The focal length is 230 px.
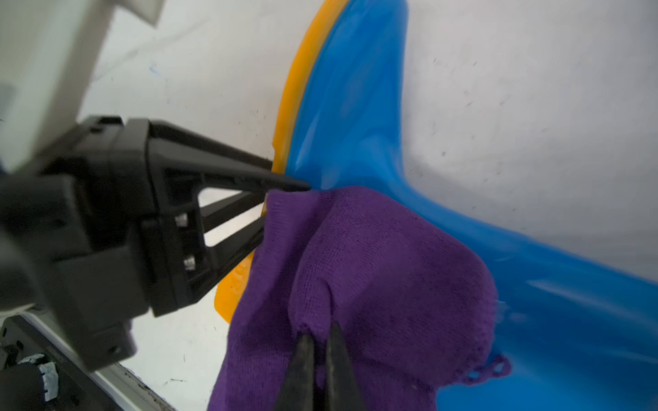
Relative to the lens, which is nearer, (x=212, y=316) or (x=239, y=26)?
(x=212, y=316)

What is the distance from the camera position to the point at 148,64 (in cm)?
28.0

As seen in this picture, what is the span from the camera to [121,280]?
0.076m

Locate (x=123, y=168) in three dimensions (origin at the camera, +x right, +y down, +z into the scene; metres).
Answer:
(-0.066, -0.011, 0.076)

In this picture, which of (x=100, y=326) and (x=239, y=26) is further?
(x=239, y=26)

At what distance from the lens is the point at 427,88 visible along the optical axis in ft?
0.600

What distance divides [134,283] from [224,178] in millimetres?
48

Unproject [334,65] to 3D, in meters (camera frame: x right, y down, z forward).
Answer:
(0.007, -0.076, 0.133)

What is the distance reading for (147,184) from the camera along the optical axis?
8.1 cm

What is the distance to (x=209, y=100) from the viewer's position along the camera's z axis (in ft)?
0.808

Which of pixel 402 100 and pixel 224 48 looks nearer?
pixel 402 100

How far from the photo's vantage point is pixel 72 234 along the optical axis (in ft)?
0.212

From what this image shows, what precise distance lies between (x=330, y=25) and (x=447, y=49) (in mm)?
111

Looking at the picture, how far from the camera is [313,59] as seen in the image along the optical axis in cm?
12.6

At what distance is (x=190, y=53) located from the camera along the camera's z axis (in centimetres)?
26.3

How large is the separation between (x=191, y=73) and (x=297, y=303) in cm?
27.9

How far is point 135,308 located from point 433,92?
0.711 ft
